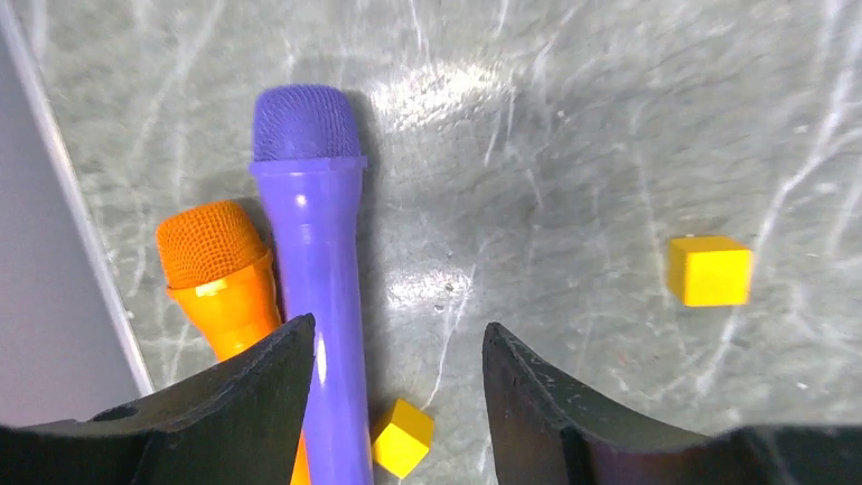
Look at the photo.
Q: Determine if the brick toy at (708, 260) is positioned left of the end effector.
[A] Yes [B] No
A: B
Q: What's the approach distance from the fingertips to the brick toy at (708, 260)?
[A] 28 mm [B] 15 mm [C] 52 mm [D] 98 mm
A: C
